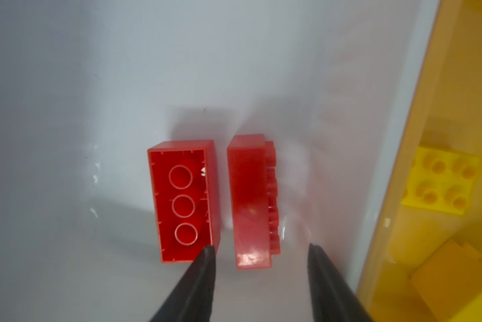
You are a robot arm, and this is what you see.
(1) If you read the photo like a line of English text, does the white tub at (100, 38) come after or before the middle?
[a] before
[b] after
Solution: [a] before
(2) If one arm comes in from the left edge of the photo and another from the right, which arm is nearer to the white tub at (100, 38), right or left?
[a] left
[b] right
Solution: [a] left
